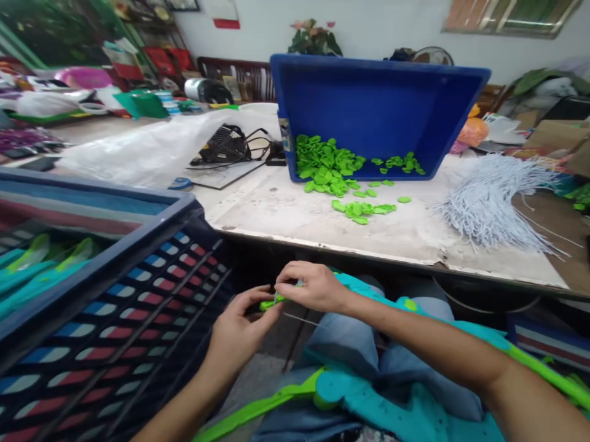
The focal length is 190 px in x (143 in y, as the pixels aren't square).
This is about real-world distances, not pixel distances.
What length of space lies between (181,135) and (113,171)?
22.4 centimetres

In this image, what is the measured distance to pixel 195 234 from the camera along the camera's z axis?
0.431 meters

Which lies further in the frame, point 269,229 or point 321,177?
point 321,177

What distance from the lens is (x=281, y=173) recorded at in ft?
2.194

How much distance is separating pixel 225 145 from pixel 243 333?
667mm

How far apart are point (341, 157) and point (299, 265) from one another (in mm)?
508

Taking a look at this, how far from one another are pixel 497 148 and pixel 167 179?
1.231 m

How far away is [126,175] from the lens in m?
0.594

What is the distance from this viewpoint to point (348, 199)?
1.737 ft

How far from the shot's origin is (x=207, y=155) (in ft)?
2.367

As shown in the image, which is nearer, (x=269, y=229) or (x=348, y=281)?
(x=348, y=281)

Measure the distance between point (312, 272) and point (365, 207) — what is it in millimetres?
294

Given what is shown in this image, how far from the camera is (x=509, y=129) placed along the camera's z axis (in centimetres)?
112.4

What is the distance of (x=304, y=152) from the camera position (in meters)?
0.643

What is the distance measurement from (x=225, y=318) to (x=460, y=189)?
0.697 meters

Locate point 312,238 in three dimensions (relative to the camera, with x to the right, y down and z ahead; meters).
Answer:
(0.045, 0.053, 0.440)

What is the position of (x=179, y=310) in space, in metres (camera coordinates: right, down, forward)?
(-0.214, 0.232, 0.446)

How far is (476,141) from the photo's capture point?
0.599 meters

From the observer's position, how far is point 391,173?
1.984 ft

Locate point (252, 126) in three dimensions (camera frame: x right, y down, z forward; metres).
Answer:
(-0.120, -0.390, 0.660)

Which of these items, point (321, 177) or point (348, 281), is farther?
point (321, 177)
